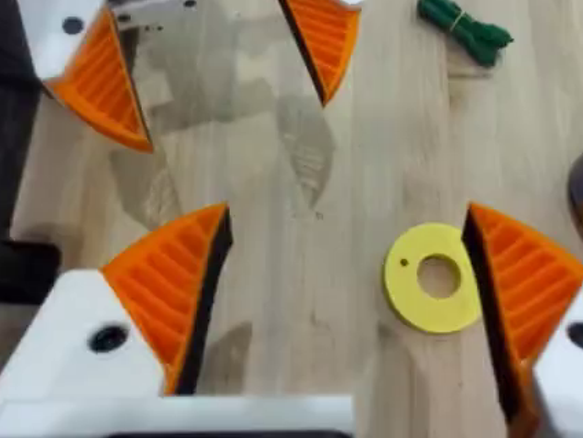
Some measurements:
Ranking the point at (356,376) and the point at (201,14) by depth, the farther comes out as the point at (201,14).
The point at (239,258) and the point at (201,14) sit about 240 millimetres from each other.
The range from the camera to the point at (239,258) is 414 millimetres.
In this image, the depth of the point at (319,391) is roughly 385 millimetres.
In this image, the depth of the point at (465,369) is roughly 393 millimetres.
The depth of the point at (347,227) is 424 millimetres.
